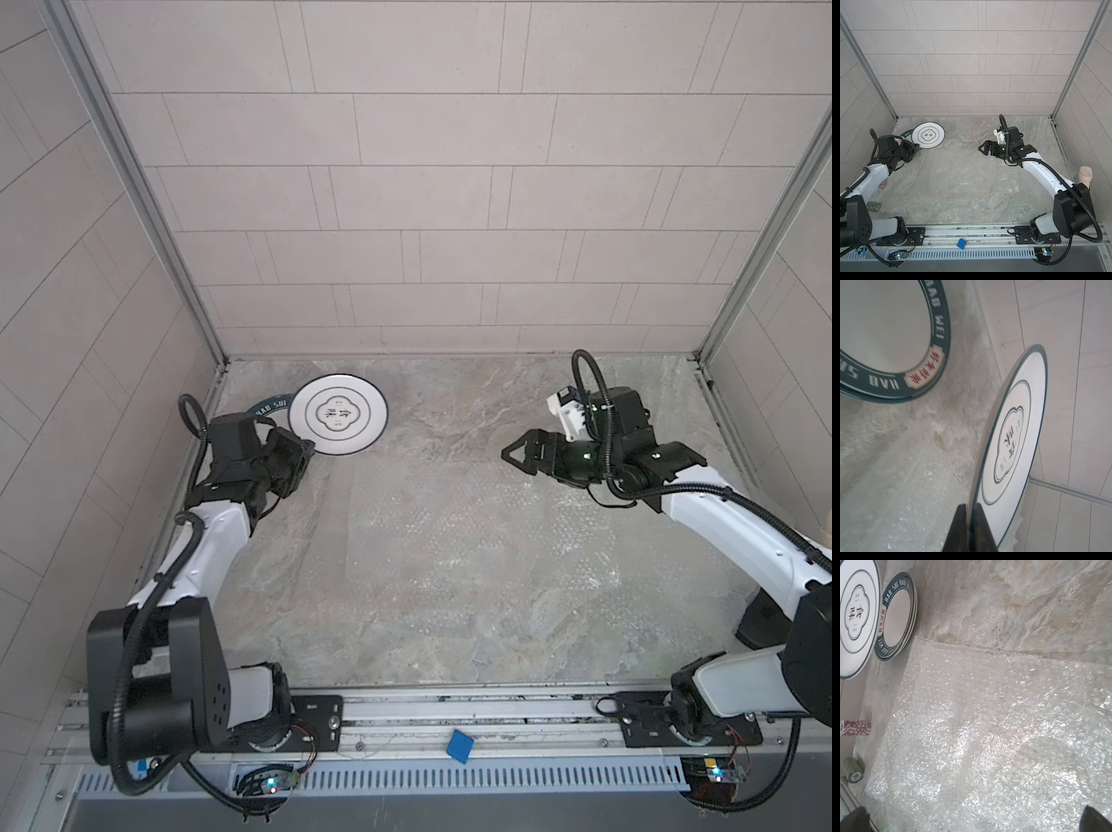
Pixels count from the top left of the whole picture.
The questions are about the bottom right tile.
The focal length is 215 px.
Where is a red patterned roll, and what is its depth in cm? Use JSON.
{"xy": [855, 728], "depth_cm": 59.0}
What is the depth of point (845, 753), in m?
0.719
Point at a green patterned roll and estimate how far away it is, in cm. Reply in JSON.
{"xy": [854, 769], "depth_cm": 59.0}
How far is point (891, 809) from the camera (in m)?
0.479
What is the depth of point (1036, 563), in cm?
30.1
